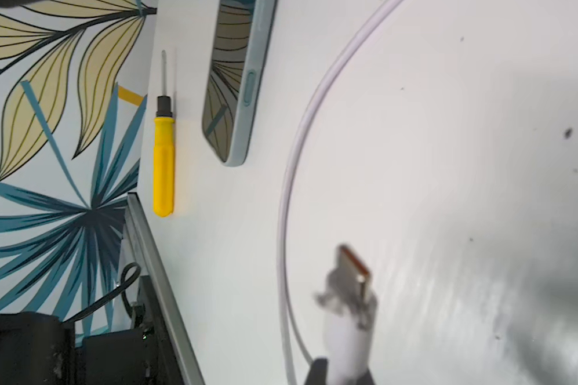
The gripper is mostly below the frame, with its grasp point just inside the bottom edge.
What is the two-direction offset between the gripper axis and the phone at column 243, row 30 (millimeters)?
58 mm left, 46 mm up
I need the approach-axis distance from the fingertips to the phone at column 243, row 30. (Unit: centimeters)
about 17.6 cm
